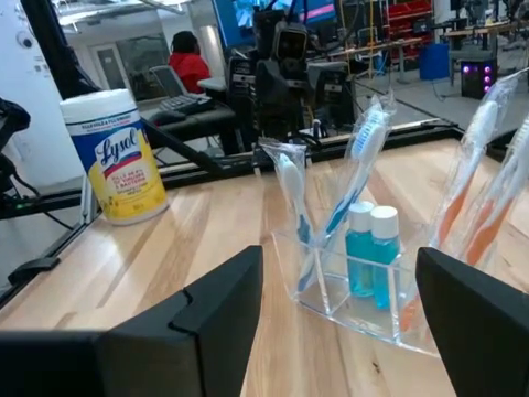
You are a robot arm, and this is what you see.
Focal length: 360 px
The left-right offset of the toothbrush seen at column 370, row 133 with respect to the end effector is 0.038 m right.
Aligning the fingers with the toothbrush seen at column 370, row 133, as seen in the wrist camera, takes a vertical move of 0.007 m up.
